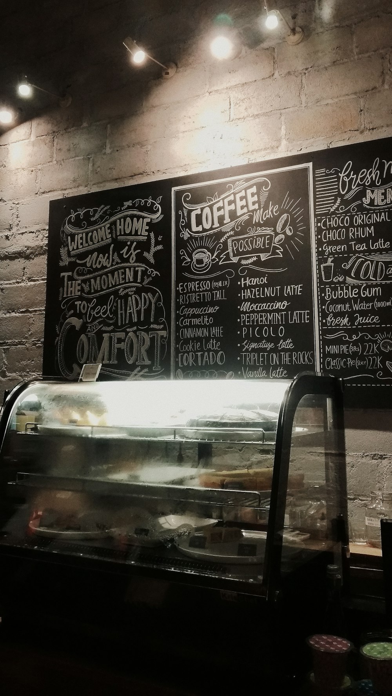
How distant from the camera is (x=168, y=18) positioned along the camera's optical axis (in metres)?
3.22

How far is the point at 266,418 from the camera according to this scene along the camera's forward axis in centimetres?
200

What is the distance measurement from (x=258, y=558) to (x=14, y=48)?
374 centimetres

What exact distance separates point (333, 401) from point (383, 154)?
1177 mm

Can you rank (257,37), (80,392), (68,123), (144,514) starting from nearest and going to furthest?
(144,514) < (80,392) < (257,37) < (68,123)

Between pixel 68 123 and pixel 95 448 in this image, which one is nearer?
pixel 95 448

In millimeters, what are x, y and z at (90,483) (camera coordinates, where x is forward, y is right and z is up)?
(2215, -427, -550)

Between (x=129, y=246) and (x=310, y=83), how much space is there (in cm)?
128

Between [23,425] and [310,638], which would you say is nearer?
[310,638]

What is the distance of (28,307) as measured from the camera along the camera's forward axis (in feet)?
11.3

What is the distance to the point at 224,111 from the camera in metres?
2.98

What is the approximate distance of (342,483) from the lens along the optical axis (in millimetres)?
2289

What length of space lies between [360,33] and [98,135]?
5.22 ft

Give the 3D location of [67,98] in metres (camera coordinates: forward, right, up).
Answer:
(3.52, -0.83, 1.60)

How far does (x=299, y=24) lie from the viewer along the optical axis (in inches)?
111

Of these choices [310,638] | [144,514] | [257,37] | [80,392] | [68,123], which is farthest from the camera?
[68,123]

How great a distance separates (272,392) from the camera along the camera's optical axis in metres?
2.05

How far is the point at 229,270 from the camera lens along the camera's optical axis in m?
2.84

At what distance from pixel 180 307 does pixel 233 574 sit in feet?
5.16

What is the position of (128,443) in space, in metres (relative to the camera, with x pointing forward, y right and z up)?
(2.33, -0.29, -0.41)

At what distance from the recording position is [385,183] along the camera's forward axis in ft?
8.24

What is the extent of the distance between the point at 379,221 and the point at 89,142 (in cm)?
189

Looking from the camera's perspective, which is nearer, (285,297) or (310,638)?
(310,638)
